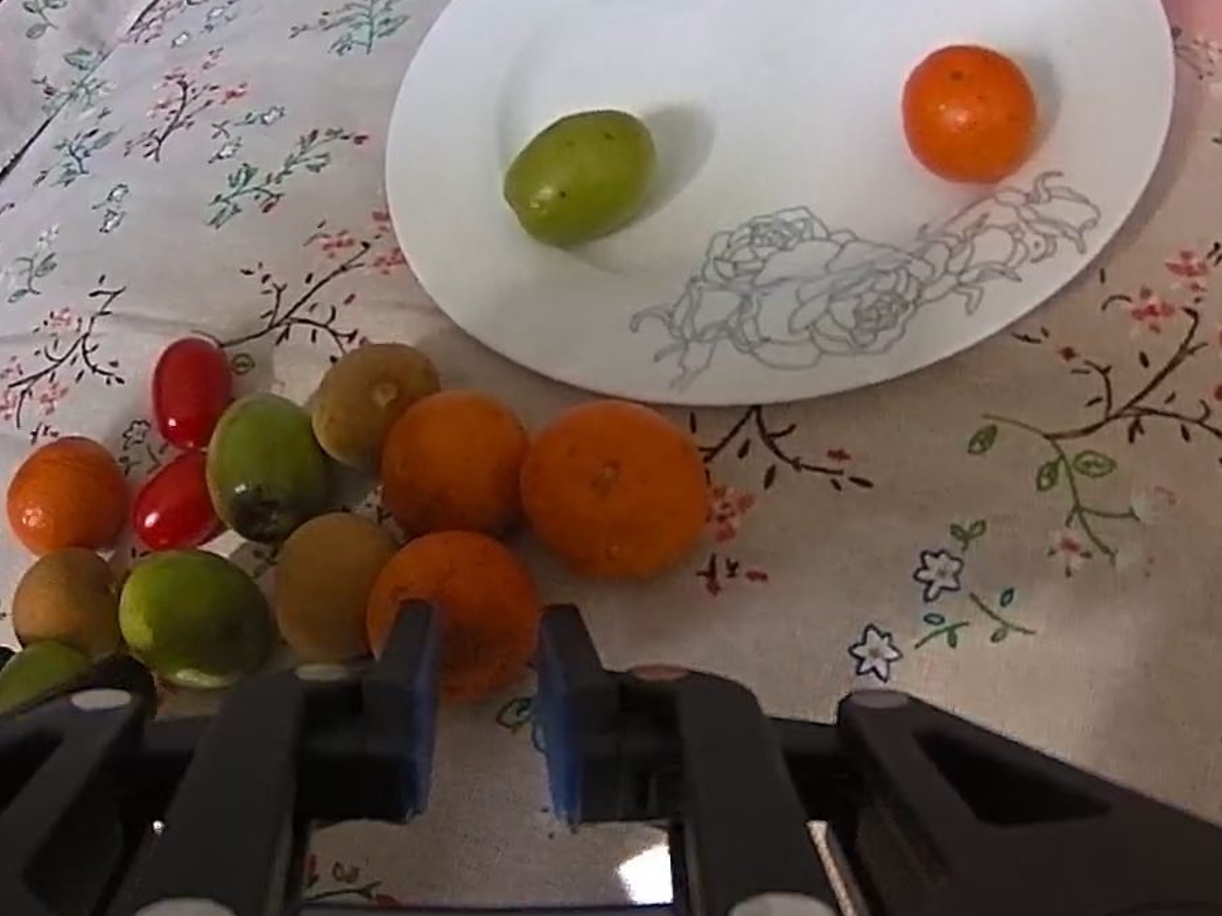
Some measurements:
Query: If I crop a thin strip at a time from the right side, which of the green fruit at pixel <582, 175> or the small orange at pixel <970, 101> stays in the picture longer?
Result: the green fruit
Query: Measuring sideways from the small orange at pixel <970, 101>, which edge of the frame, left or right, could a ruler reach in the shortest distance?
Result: right
